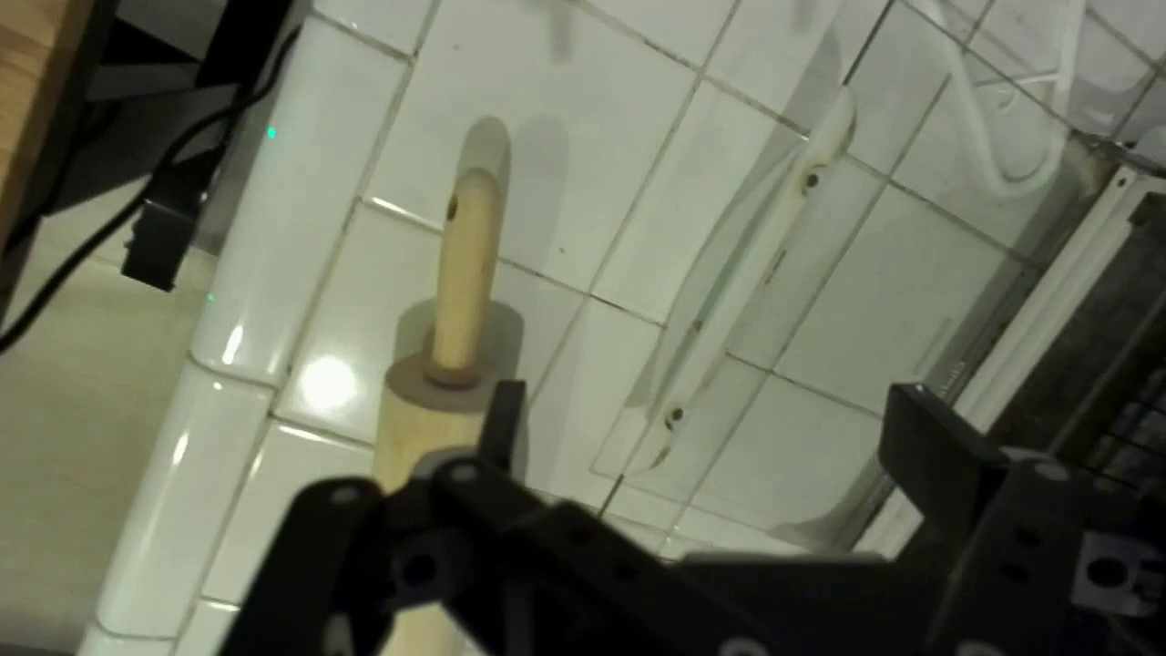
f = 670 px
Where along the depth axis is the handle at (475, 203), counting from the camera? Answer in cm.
approximately 25.3 cm
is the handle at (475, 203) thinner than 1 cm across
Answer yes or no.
no
